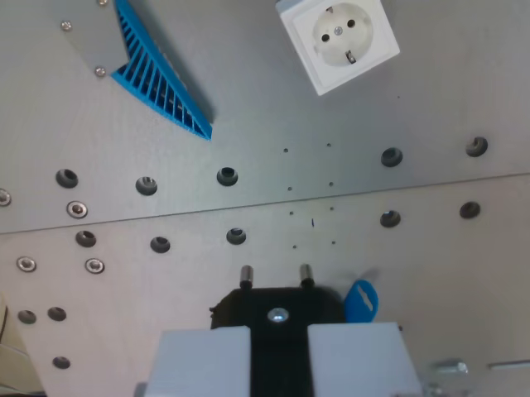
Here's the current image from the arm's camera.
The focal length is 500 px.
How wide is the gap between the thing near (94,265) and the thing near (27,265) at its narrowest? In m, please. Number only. 0.04
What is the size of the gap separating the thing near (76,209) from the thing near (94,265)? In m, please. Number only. 0.04
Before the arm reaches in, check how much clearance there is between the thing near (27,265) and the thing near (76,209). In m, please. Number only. 0.06
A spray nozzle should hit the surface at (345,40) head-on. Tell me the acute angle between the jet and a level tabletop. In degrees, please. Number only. 82
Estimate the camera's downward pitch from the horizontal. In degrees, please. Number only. 63
